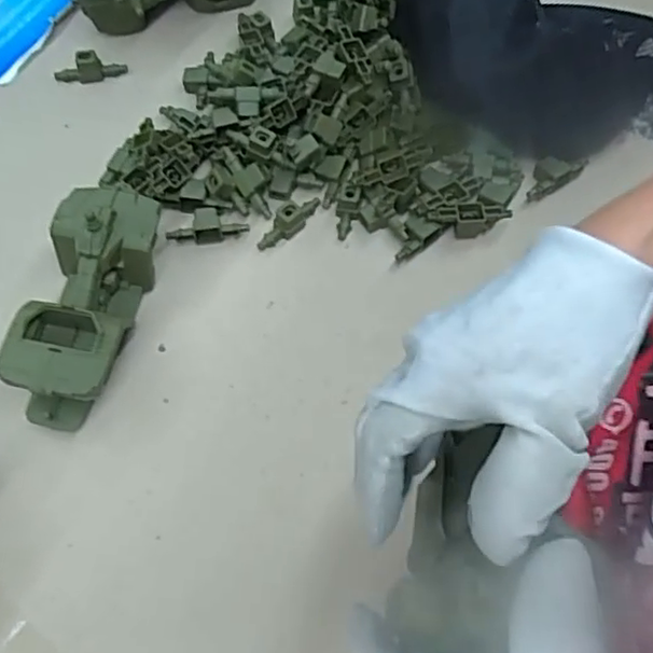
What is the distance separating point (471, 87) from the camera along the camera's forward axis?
0.58 meters

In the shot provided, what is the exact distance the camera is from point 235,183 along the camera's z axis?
569 millimetres

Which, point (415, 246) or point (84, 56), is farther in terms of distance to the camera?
point (84, 56)

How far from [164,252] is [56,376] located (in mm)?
150

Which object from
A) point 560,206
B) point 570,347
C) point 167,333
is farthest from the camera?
point 560,206

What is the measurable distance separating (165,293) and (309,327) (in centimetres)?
12.1

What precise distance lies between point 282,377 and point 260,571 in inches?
5.54

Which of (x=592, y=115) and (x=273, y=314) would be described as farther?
(x=592, y=115)

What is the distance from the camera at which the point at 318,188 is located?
0.59m

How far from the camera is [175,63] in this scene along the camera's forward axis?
0.65 meters

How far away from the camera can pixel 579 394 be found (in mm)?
235

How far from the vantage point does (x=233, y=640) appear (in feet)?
1.48

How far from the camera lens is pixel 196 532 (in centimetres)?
47.7

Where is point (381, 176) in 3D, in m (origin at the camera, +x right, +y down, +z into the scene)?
(0.046, -0.126, 0.567)

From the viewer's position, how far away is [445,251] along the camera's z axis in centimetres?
57.5

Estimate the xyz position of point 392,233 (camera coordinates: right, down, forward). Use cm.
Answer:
(5.5, -7.9, 57.0)

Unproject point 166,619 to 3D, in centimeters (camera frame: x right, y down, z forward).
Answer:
(-10.6, 19.3, 45.1)

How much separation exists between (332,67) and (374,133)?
6.8 centimetres

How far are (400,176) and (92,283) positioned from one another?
26.4 centimetres

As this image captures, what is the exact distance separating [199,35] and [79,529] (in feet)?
1.58

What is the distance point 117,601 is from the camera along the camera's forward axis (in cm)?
45.3

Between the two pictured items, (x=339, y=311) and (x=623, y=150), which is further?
(x=623, y=150)

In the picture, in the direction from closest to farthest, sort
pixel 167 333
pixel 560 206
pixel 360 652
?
pixel 360 652, pixel 167 333, pixel 560 206
